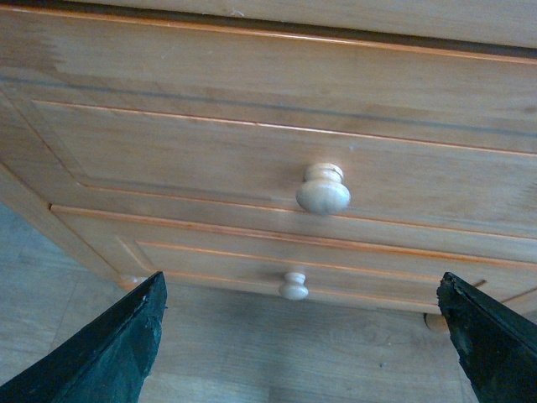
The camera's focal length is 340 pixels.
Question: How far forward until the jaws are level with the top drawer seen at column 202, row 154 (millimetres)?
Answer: 78 mm

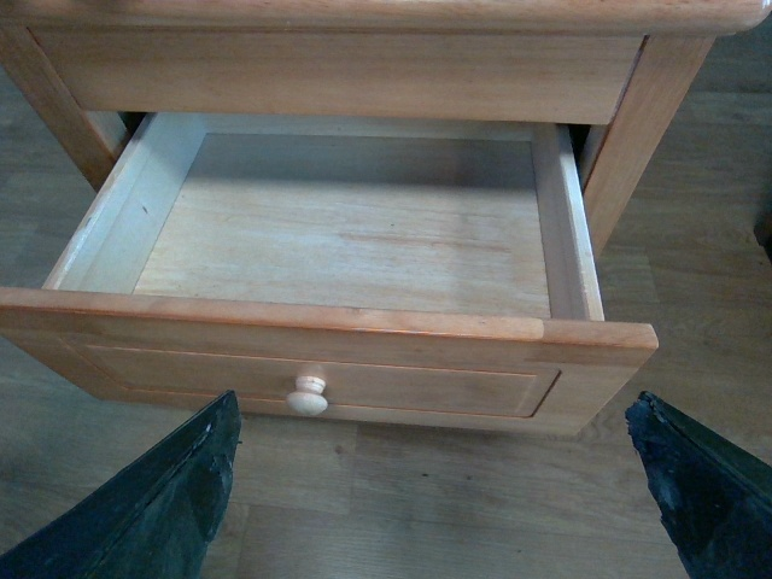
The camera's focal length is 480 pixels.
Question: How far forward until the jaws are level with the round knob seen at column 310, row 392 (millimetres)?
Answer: 145 mm

